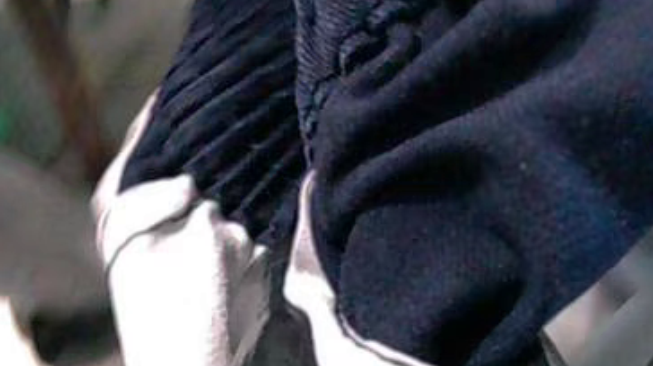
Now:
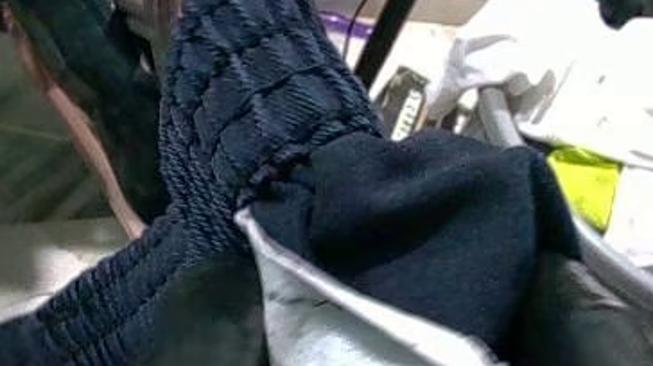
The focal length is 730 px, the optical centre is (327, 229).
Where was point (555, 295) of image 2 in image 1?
on the gripper
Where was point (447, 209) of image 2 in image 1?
moved
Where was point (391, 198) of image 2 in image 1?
moved
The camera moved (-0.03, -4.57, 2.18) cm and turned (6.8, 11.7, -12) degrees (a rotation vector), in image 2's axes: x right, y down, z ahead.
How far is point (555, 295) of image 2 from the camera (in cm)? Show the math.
Match in image 1: it moves with the camera, so can't triangulate
Depth ≈ 7.2 cm
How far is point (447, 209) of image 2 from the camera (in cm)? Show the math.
Match in image 1: it moved, so can't triangulate
Depth ≈ 7.5 cm
